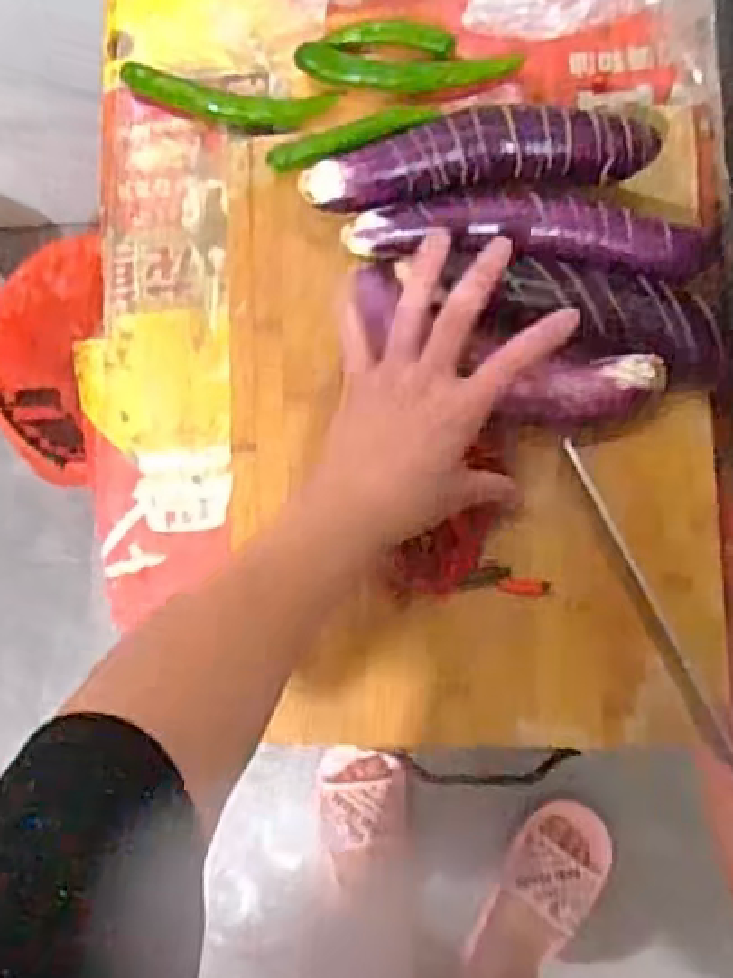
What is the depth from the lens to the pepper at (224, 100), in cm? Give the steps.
Edges: (118, 70), (335, 103)
Actual size parallel to the image plane ≈ 14.8 cm
Size in the image = sqrt((335 - 118)^2 + (103 - 70)^2) = 219 px
Focal length ≈ 1020 px
Depth = focal length * actual size / size in the image = 1020 * 14.8 / 219 = 68.9 cm
